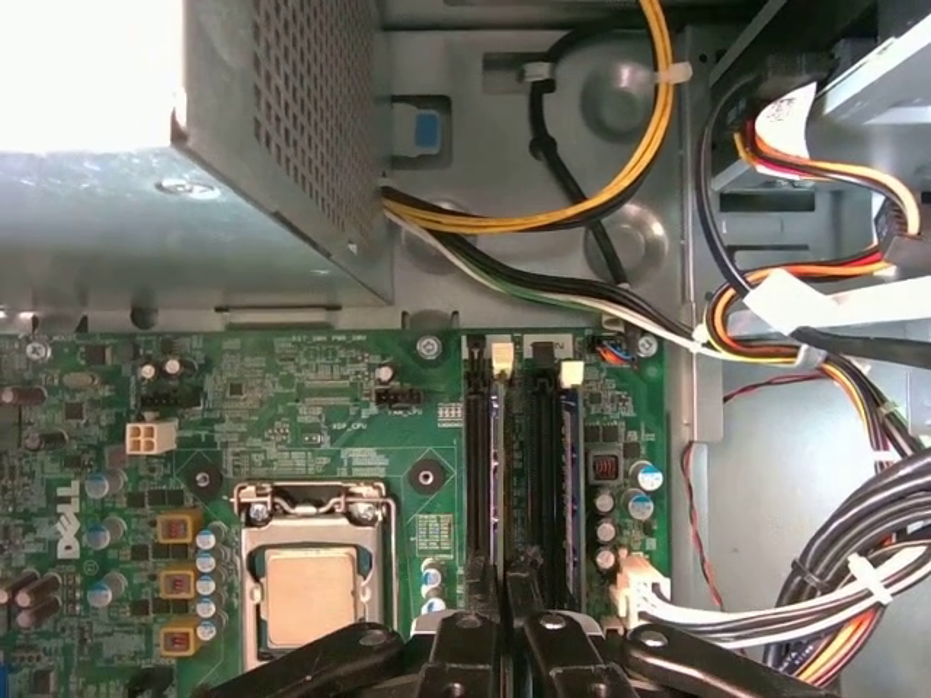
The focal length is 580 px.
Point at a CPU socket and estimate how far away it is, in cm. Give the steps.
Location: (307, 580)
Edge pixels: (242, 576), (396, 567)
Span in the image = sqrt((396 - 242)^2 + (576 - 567)^2) = 154 px
Actual span: about 5.0 cm
Depth = focal length * actual span / span in the image = 580 * 5.0 / 154 = 18.8 cm
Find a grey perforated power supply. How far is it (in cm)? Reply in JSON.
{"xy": [261, 188], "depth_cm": 7.3}
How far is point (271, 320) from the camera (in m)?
0.197
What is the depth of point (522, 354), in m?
0.190
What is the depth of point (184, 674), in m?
0.191
